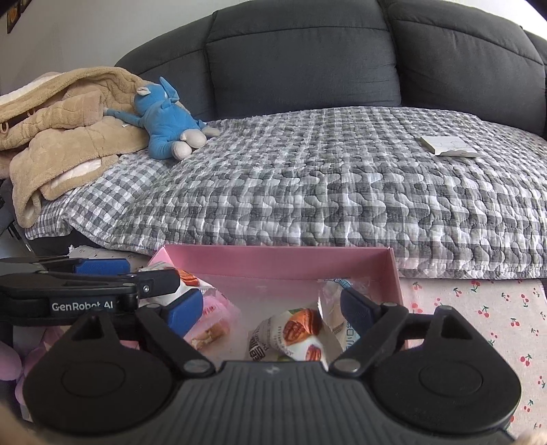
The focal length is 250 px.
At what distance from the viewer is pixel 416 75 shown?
1.741 ft

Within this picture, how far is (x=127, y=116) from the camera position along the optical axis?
66.0cm

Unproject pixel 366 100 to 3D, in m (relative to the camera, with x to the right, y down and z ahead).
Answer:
(0.259, -0.361, 0.591)

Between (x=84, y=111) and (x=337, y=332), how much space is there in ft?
2.863

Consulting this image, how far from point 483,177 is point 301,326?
0.963 ft

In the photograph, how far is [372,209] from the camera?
0.252 m

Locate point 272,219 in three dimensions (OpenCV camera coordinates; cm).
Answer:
(0.1, -1.5, 28.8)

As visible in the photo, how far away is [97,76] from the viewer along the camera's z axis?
1.974 feet

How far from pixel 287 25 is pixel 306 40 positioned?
3.52 inches

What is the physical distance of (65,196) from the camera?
50.9cm

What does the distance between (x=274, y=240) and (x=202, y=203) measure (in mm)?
120

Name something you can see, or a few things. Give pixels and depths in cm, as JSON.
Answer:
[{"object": "pink box", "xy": [273, 264], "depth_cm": 26.1}]

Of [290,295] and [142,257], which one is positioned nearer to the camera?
[290,295]

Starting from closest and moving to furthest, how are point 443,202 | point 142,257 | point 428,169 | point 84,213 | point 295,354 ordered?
point 295,354 < point 443,202 < point 428,169 < point 142,257 < point 84,213

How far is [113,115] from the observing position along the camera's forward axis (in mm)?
674

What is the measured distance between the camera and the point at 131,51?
30.89 inches

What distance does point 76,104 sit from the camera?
21.49 inches

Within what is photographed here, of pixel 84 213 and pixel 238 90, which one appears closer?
pixel 84 213
